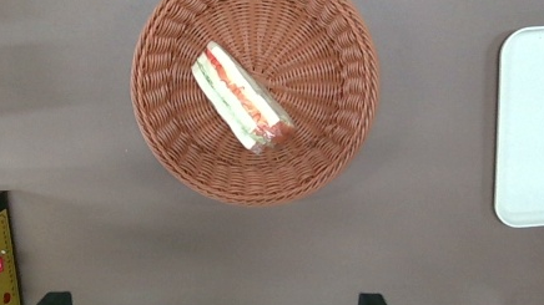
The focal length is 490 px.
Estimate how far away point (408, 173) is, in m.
0.650
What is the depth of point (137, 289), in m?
0.693
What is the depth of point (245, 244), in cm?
67.6
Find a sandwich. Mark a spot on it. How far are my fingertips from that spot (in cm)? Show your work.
Where the fingertips would meet: pixel (219, 300), depth ≈ 16.3 cm
Sandwich: pixel (241, 95), depth ≈ 53.6 cm
Forward = object depth − fingertip depth = 53.6 − 16.3 = 37.3 cm
Right of the fingertips ≈ -0.3 cm
Down from the fingertips ≈ -10.9 cm
Straight-line distance = √(forward² + right² + down²) = √(37.3² + (-0.3)² + (-10.9)²) = 38.9 cm
